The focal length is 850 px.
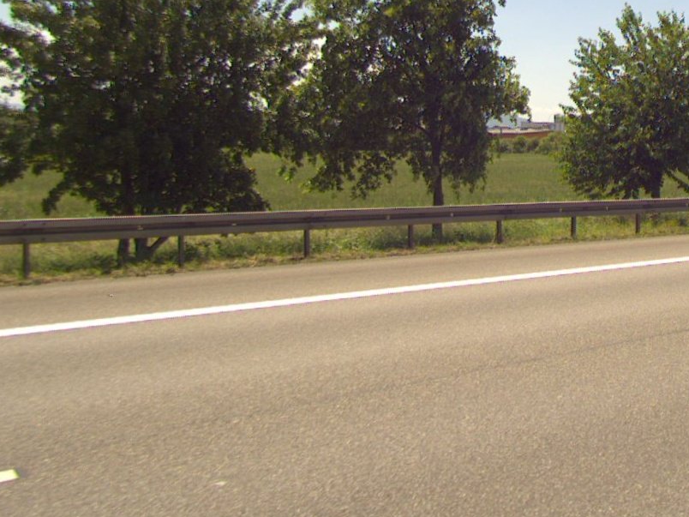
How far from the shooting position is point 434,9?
62.2ft

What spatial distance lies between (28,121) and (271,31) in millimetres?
4358

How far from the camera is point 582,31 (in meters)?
27.8

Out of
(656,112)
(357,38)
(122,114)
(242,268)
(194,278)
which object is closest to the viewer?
(194,278)

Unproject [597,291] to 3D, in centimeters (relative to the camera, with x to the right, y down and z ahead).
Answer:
(285, 39, 941)

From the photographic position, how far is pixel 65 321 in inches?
354

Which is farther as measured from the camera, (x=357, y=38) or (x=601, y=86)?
(x=601, y=86)

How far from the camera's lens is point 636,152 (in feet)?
79.2

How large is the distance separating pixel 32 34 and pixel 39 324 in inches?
359

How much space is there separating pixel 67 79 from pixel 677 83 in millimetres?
16912

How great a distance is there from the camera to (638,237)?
15.8 meters

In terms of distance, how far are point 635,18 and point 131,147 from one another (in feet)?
56.8

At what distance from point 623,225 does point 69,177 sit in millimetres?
11927

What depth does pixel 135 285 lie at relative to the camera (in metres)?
10.9

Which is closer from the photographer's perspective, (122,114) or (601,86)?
(122,114)

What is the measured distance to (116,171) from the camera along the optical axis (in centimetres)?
1671

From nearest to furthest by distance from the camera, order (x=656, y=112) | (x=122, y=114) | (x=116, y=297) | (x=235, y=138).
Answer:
(x=116, y=297) < (x=122, y=114) < (x=235, y=138) < (x=656, y=112)

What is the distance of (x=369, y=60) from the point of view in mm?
20131

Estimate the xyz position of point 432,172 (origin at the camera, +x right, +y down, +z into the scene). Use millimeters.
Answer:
(1972, -1841, 19224)

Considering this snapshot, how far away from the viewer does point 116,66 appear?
14782mm

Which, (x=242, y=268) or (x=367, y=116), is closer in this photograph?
(x=242, y=268)

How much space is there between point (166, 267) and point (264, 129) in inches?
242

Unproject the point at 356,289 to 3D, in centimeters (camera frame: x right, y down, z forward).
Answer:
(17, 35, 1049)
